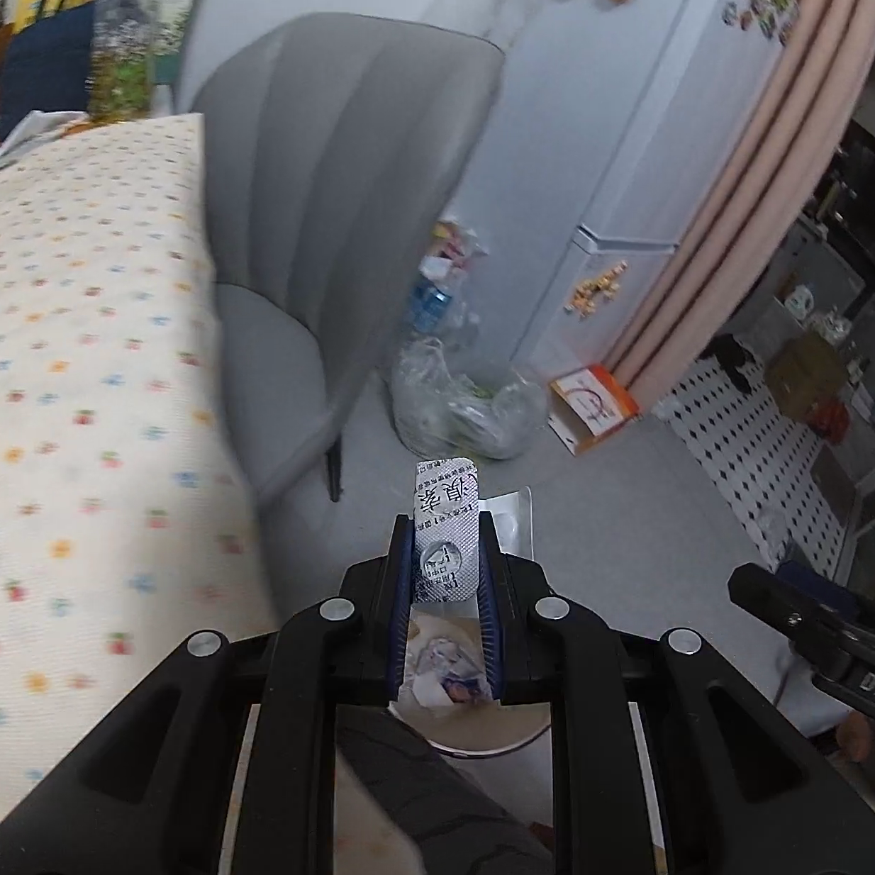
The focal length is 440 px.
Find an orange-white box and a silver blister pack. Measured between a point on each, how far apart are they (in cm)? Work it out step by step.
Orange-white box: at (591, 406), depth ≈ 120.8 cm
Silver blister pack: at (446, 502), depth ≈ 11.9 cm
Gap in the image plane ≈ 43.8 cm
Depth gap = 120.8 - 11.9 = 108.9 cm
Straight-line distance = √(gap in the image plane² + depth gap²) = √(43.8² + 108.9²) = 117.4 cm
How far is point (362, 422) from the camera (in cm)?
108.8
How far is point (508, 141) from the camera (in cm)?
87.8
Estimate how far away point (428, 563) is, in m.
0.109
